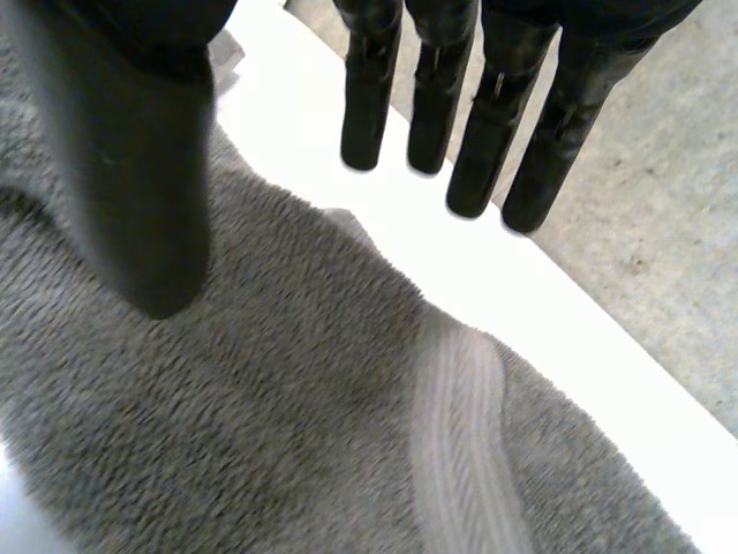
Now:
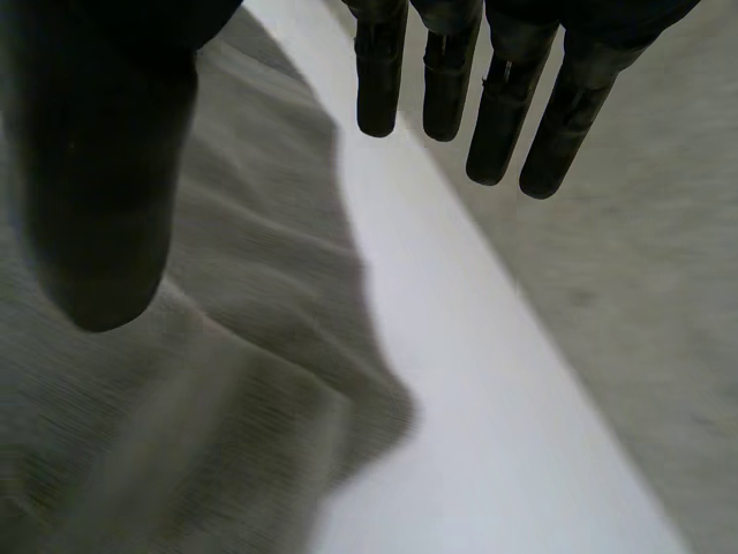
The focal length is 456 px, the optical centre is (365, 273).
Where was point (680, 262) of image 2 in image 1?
[737, 211]
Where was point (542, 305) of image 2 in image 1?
[591, 282]
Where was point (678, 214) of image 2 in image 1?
[724, 162]
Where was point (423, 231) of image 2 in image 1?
[465, 221]
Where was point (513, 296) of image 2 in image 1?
[561, 277]
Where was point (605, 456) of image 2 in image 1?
[701, 428]
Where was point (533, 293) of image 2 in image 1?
[579, 272]
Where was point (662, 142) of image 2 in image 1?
[693, 93]
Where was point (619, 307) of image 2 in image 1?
[677, 269]
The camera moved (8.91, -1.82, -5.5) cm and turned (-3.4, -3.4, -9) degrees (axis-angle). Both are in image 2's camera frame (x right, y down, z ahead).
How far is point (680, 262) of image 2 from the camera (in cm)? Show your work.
Match in image 1: (737, 211)
Lens distortion: small
Without the rotation = (737, 211) rotated by (3.4, 3.4, 9) degrees = (795, 244)
Disparity in x = 795 - 680 = 115 px
Pixels from centre = 795 - 365 = 430 px
Depth = (focal length · move right - pixels from centre · move ahead) / disparity = (456 · 8.91 - 430 · (-5.5)) / 115 = (4062.96 - (-2365)) / 115 = 6427.96 / 115 = 55.9 cm
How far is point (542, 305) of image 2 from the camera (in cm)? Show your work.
Match in image 1: (591, 282)
Lens distortion: small
Without the rotation = (591, 282) rotated by (3.4, 3.4, 9) degrees = (623, 293)
Disparity in x = 623 - 542 = 81 px
Pixels from centre = 623 - 365 = 258 px
Depth = (focal length · move right - pixels from centre · move ahead) / disparity = (456 · 8.91 - 258 · (-5.5)) / 81 = (4062.96 - (-1419)) / 81 = 5481.96 / 81 = 67.7 cm
